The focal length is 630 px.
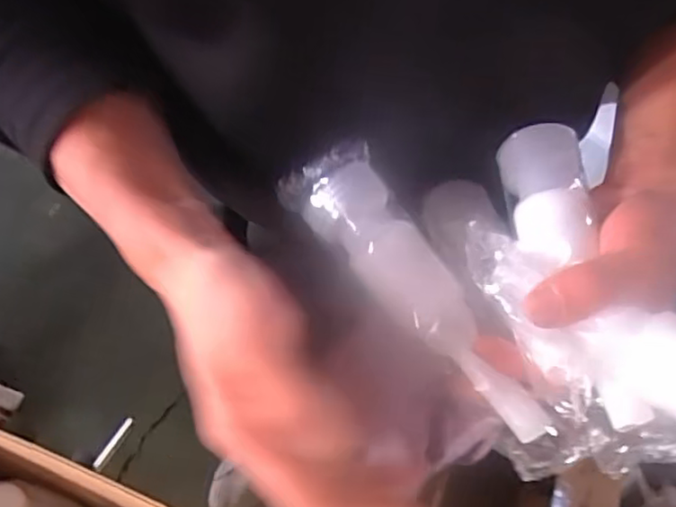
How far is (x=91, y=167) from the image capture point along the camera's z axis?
322 millimetres

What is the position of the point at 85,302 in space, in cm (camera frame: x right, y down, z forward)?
(-62.9, 12.2, 161.3)

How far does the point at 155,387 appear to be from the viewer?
1.638 meters

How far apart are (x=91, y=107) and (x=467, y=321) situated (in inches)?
8.73

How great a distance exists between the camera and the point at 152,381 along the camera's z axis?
1.638 meters

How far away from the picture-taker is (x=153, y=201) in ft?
1.006

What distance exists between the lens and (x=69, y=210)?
1609 millimetres

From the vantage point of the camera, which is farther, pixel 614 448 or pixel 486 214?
pixel 486 214

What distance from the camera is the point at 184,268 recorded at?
0.947ft

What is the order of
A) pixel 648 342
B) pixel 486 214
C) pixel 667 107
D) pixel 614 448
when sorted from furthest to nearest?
pixel 486 214 → pixel 667 107 → pixel 614 448 → pixel 648 342

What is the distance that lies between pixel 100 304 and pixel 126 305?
6.6 cm

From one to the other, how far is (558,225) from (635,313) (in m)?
0.065

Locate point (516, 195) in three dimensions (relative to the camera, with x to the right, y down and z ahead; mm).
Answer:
(102, -33, 356)

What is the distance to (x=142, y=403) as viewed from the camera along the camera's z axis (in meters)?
1.609

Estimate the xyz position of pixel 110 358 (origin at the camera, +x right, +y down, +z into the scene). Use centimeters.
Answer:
(-56.6, 26.1, 160.5)

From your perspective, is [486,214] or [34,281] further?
[34,281]

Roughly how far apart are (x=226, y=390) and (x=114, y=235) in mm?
113

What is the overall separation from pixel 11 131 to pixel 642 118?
35.0 centimetres

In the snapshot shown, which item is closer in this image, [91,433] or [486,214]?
[486,214]

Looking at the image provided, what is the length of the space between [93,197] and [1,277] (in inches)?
51.76

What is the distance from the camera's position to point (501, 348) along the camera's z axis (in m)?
0.303

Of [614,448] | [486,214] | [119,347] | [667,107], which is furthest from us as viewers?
[119,347]

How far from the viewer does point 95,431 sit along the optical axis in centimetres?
153.0
